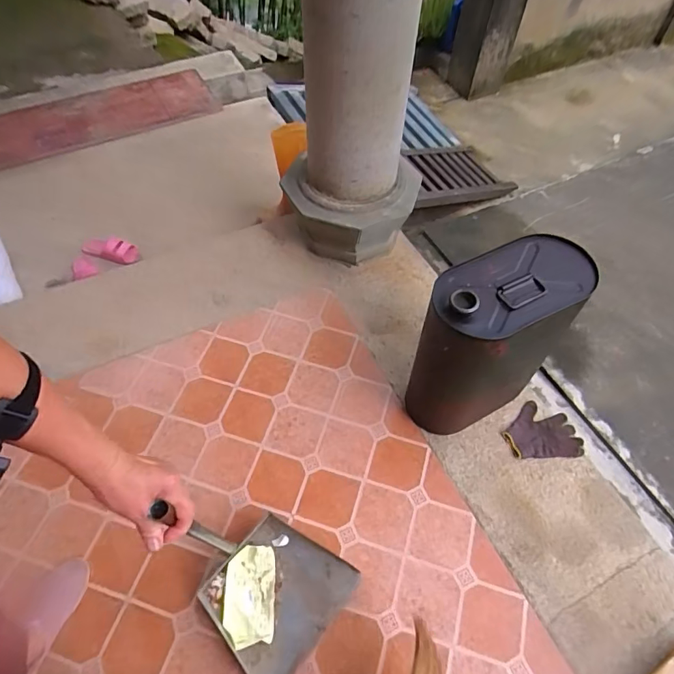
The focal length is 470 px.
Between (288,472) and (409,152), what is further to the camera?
(409,152)

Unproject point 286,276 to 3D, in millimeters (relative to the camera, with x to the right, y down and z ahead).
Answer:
(-179, -213, 1659)

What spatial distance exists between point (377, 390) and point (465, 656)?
649 mm

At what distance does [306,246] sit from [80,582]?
1.16m

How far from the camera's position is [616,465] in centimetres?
170.8

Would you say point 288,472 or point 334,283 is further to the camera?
point 334,283

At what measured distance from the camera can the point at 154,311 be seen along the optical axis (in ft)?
4.86

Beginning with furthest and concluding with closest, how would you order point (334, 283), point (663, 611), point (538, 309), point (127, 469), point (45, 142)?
point (45, 142) > point (334, 283) > point (663, 611) > point (538, 309) > point (127, 469)

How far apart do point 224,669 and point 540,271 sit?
1.08 meters

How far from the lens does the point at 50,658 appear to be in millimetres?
981

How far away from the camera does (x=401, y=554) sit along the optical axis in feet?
3.64

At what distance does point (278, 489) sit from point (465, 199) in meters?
1.91

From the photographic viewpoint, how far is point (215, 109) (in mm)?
2330

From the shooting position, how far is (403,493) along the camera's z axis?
1.20 m

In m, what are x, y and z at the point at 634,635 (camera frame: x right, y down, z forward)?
(0.665, 0.666, 1.047)

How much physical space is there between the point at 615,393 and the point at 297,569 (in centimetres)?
145.5

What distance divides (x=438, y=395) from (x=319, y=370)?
1.139ft

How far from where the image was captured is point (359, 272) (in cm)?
160.2

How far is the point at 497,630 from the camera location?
3.418 ft

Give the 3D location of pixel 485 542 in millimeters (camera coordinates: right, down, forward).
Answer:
(359, 496, 1135)

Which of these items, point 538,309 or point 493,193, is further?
point 493,193

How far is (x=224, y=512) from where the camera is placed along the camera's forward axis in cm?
114.3

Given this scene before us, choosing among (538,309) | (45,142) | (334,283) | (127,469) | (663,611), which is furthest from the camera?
(45,142)
